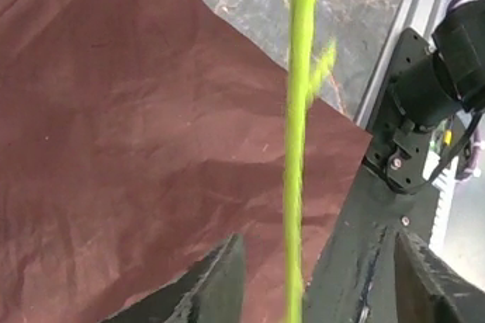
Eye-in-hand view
How much do the fingers need to go left or right to get in line with the maroon wrapping?

left: 0.184 m

Please estimate how far the maroon wrapping lies ahead of the gripper tips along its pointing axis.

0.208 m

